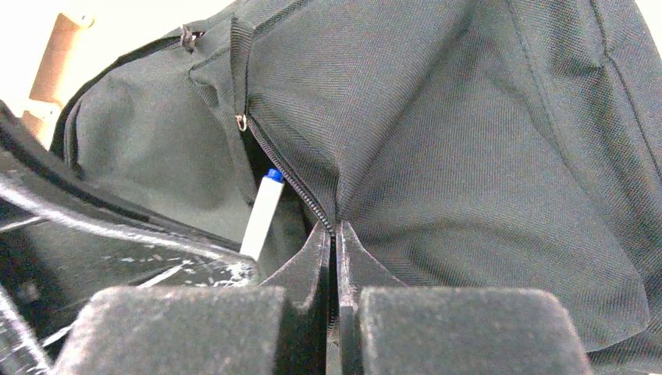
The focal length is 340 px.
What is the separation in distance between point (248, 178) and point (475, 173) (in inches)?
6.00

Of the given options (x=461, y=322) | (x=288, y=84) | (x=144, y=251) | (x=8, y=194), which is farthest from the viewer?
(x=288, y=84)

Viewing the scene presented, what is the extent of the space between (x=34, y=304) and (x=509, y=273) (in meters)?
0.24

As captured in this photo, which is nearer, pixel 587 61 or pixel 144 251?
pixel 144 251

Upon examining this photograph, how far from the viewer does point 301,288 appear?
0.254 feet

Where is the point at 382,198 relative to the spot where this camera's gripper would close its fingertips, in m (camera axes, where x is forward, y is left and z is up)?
(0.086, -0.033, 0.012)

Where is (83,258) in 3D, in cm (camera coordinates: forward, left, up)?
(12.1, 9.2, -2.4)

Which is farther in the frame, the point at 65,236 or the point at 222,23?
the point at 222,23

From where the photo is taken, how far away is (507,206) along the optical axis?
0.747ft

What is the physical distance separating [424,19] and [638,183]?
172 millimetres

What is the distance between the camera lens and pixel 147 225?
0.440ft

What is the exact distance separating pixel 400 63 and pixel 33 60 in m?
0.43

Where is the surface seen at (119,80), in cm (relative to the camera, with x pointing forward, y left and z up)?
(23.9, 15.5, 8.1)

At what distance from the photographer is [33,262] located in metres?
0.11

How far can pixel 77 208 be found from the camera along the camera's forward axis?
4.50 inches

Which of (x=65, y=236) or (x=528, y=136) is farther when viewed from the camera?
(x=528, y=136)

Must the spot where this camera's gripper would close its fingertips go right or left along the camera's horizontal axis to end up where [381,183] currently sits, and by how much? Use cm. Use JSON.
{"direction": "right", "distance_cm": 3.2}

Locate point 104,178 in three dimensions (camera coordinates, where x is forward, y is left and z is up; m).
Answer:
(0.268, 0.185, 0.012)

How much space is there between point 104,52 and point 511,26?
45.1cm

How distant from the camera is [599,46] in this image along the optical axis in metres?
0.22

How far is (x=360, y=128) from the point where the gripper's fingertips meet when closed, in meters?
0.05

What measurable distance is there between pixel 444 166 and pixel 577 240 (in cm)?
9.7

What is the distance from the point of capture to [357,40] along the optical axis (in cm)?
18.4

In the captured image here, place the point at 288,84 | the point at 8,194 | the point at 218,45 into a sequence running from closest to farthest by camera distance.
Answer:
the point at 8,194 < the point at 288,84 < the point at 218,45

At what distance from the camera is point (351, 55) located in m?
0.18

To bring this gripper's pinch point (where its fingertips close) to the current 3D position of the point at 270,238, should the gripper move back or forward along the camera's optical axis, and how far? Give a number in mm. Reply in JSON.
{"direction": "forward", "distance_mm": 77}

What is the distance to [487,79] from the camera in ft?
0.81
